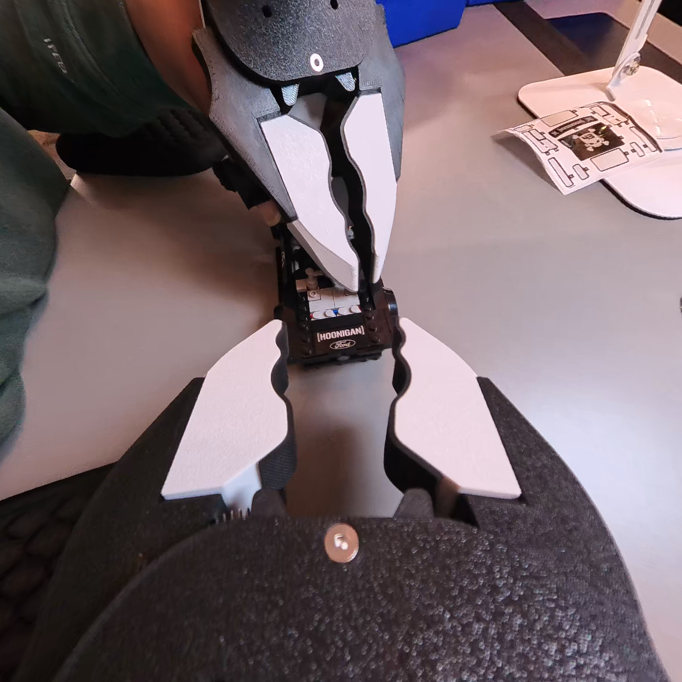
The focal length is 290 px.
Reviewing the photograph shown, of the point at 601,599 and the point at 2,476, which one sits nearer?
the point at 601,599

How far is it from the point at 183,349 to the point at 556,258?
286mm

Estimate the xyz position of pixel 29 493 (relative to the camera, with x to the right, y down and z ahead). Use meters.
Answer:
(-0.161, 0.080, 0.151)

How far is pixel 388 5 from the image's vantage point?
35.0 centimetres

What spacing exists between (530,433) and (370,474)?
10.6 cm

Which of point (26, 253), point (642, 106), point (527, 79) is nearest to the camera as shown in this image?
point (26, 253)

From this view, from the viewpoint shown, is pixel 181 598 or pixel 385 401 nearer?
pixel 181 598

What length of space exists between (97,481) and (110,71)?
0.239 metres

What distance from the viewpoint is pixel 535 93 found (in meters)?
0.322

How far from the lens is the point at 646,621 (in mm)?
128

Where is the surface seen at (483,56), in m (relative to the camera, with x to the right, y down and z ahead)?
(0.186, -0.368, 0.374)

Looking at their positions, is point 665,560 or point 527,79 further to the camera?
point 527,79

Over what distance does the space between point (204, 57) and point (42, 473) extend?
0.760ft

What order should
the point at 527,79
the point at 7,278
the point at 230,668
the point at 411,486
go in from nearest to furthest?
the point at 230,668 → the point at 411,486 → the point at 7,278 → the point at 527,79

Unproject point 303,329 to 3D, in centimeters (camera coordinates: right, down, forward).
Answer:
(-2.2, -0.7, 17.5)

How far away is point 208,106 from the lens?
0.472 ft

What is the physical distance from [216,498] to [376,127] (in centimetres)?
17.0

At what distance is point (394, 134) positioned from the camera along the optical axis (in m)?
0.151

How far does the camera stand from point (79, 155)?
0.966 feet

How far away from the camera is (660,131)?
268mm

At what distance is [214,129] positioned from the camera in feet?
0.400

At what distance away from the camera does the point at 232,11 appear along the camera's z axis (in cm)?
10.8

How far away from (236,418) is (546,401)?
0.593ft
